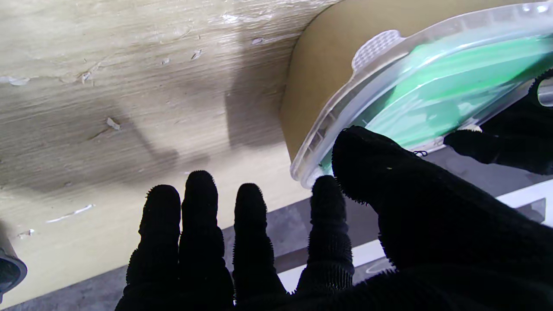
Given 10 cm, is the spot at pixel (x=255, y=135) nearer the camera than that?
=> No
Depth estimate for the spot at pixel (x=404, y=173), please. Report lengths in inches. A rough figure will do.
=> About 3 in from the camera.
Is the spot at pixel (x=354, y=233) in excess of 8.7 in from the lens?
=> Yes
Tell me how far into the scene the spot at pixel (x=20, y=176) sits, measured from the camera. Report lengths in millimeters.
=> The spot at pixel (x=20, y=176) sits about 128 mm away.
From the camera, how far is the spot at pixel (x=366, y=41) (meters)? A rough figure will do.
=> Estimated at 0.09 m.
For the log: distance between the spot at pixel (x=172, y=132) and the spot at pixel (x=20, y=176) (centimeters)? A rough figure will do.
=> That's roughly 8 cm.
